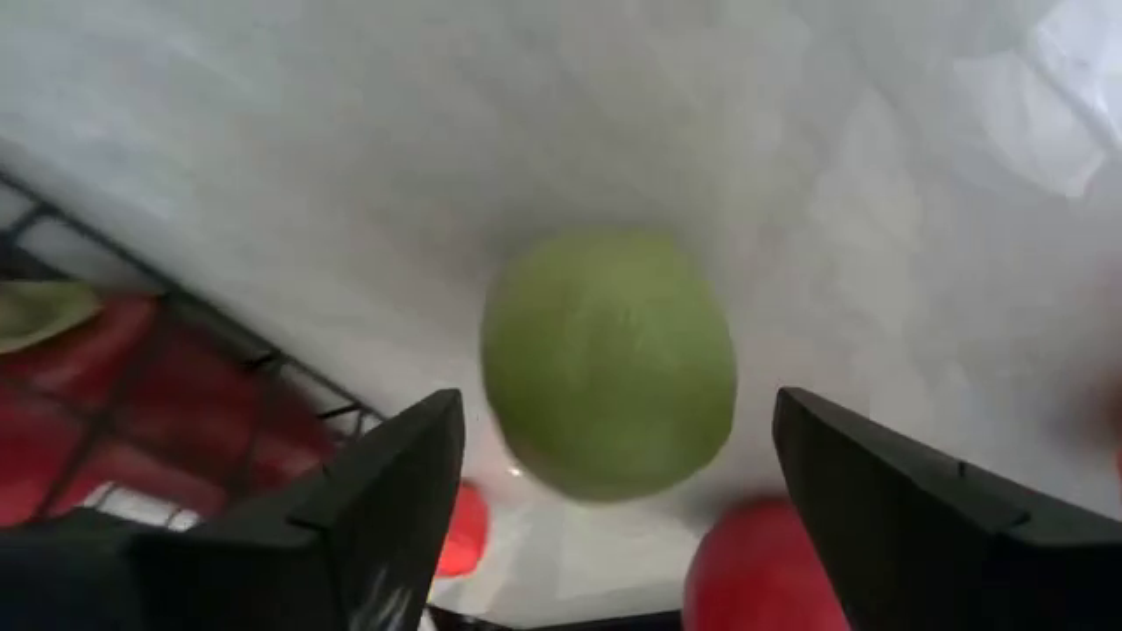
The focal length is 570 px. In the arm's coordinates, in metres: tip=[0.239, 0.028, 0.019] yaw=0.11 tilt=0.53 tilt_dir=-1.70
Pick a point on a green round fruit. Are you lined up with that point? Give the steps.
Green round fruit: pixel (609, 365)
Spot straight below the gripper: (630, 327)
Gap right in the image ≈ -0.003 m
Gap up in the image ≈ 0.029 m (measured parallel to the ground, though from here the point appears below the landing spot)
Image right, in the arm's axes = (cos(yaw), sin(yaw)) = (cos(0.11), sin(0.11)) = (0.994, 0.110)
Image up, in the arm's axes = (-sin(yaw), cos(yaw)) = (-0.110, 0.994)
Move = gap right * image right + gap up * image up = -0.003 * (0.994, 0.110) + 0.029 * (-0.110, 0.994) = (-0.006, 0.028) m
Target = tip + move = (0.239, 0.028) + (-0.006, 0.028) = (0.233, 0.056) m
Length of the move = sqrt((-0.006)^2 + 0.028^2) = 0.029 m
Lined up (within 0.02 m)? 0.029 >= 0.02, so no
